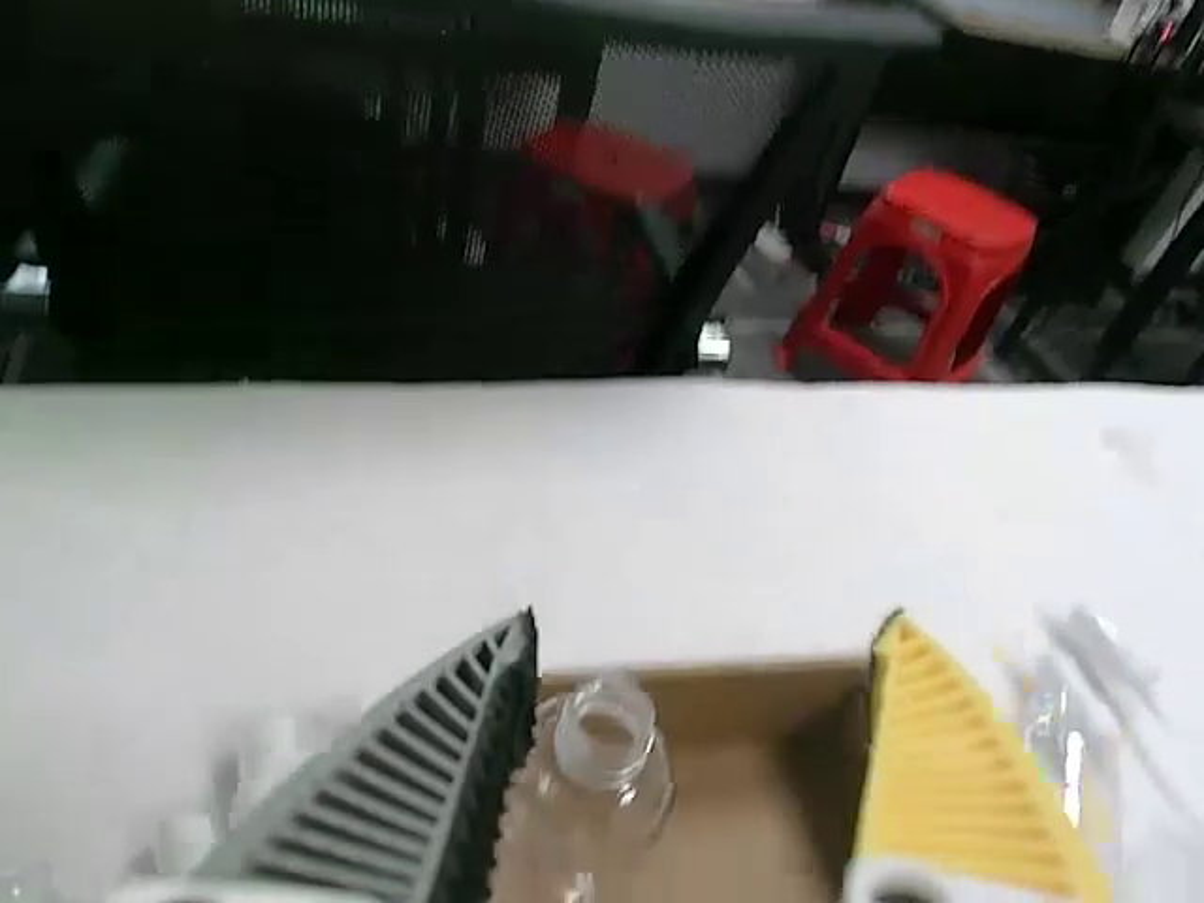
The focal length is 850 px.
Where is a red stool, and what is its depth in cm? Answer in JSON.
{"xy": [937, 217], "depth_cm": 154.2}
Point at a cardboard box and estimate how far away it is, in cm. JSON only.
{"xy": [766, 738], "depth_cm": 29.7}
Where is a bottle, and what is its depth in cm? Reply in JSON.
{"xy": [591, 794], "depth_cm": 26.9}
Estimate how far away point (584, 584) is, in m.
0.326
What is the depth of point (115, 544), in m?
0.292
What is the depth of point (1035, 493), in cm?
43.0
